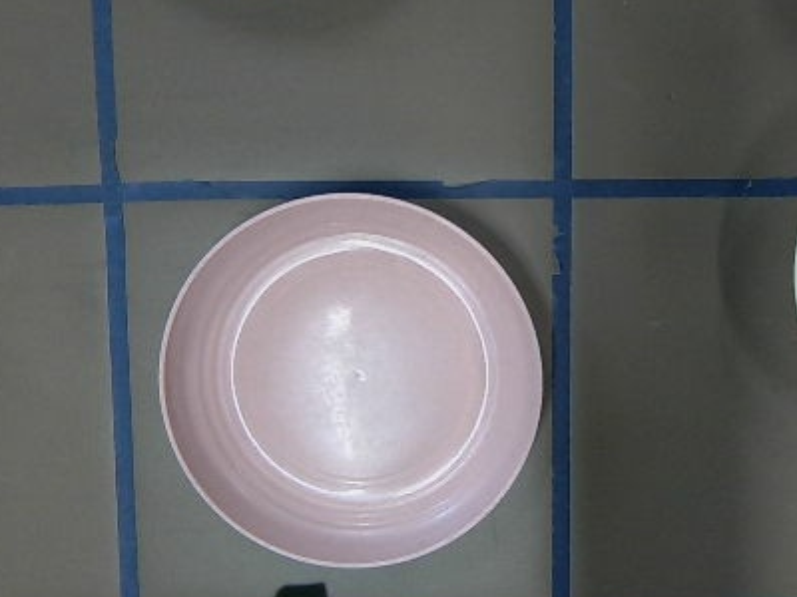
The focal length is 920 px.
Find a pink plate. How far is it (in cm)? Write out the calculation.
Location: (353, 355)
Edges: (160, 381), (540, 381)
Apparent span = 540 − 160 = 380 px
Physical span ≈ 20.4 cm
Distance from the camera = focal length × physical span / apparent span = 920 × 20.4 / 380 = 49.4 cm
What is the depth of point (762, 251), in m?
0.505
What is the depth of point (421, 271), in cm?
50.1
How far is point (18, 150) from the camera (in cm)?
49.3
